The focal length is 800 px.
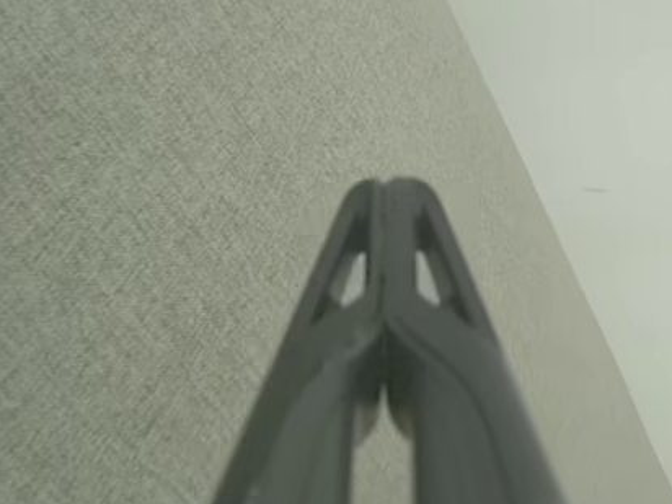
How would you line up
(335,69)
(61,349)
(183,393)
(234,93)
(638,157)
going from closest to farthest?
1. (61,349)
2. (183,393)
3. (234,93)
4. (335,69)
5. (638,157)

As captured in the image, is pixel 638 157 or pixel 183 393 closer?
pixel 183 393

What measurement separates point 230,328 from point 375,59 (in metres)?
0.127

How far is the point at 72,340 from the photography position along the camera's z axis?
163 mm

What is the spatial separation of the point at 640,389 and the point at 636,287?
134 millimetres

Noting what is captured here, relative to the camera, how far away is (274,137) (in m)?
0.220

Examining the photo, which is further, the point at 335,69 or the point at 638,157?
the point at 638,157

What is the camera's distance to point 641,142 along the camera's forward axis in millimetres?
628

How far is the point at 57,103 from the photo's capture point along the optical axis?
16.3 cm

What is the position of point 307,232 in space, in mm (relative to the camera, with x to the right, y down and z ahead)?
(-8, -6, 227)

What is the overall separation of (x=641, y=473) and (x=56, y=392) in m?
0.469

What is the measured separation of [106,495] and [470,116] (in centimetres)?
24.3

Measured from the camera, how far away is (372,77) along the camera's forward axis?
0.903ft

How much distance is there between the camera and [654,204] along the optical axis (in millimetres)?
665

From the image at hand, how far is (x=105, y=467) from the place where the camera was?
16.8cm

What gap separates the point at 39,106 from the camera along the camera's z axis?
159 millimetres

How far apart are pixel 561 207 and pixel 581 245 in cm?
4.5

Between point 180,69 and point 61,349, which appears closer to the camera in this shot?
point 61,349

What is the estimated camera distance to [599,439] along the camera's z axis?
17.61 inches

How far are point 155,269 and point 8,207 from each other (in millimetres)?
37

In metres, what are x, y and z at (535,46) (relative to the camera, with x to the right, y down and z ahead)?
(0.155, -0.158, 0.595)

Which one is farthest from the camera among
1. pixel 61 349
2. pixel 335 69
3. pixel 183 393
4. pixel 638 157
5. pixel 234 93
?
pixel 638 157

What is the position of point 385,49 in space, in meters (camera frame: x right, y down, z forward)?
(0.019, -0.075, 0.290)
